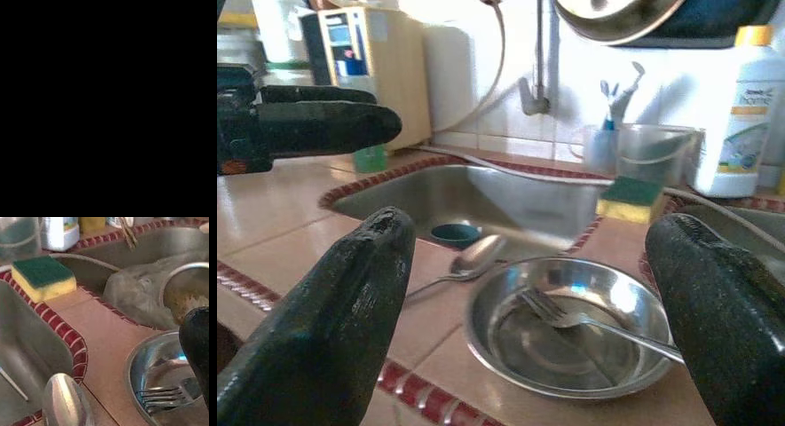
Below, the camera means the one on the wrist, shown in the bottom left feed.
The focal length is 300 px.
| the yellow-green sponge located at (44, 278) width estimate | 8.2 cm. |
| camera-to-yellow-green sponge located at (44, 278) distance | 42.7 cm. |
